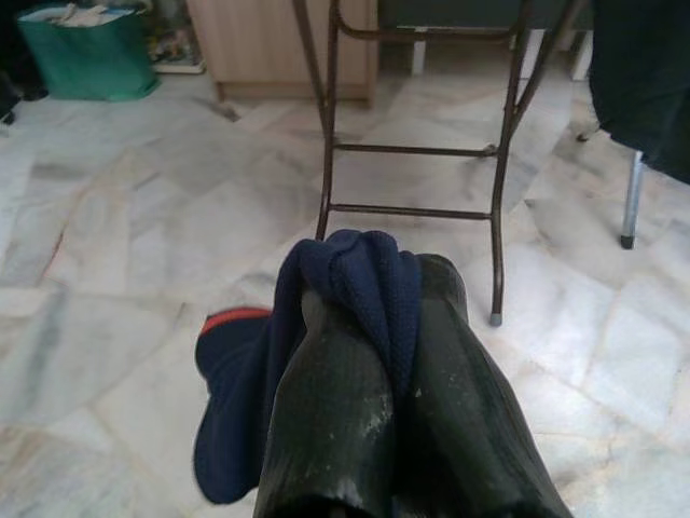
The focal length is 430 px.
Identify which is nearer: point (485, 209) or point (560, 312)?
point (560, 312)

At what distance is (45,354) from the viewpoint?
892mm

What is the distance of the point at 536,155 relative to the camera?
1278 mm

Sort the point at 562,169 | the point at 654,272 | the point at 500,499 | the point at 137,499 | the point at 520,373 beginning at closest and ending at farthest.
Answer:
the point at 500,499
the point at 137,499
the point at 520,373
the point at 654,272
the point at 562,169

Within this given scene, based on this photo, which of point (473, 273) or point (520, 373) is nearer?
point (520, 373)

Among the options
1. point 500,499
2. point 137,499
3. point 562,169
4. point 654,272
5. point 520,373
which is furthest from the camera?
point 562,169

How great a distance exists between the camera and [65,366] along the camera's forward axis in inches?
34.41

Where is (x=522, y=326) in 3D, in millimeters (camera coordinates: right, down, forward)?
(367, 133, 906)

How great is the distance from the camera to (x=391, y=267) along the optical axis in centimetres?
7.1

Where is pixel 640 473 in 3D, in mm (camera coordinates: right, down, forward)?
(490, 350, 722)

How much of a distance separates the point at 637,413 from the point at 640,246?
1.453 feet

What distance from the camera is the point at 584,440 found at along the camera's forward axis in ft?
2.48

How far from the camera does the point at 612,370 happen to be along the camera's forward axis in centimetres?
83.9

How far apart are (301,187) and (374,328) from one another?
1.17m

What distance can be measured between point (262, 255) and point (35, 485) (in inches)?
23.58

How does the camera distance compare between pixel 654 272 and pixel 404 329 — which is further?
pixel 654 272

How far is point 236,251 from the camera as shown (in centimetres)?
105.0

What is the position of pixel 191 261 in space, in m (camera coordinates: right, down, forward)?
(-0.372, -0.002, 1.036)

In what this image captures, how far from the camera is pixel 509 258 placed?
102.2cm

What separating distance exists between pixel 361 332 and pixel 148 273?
3.497 feet

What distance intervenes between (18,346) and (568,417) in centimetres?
110.6

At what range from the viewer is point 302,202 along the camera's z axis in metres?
1.16

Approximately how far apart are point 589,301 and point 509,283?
170 millimetres
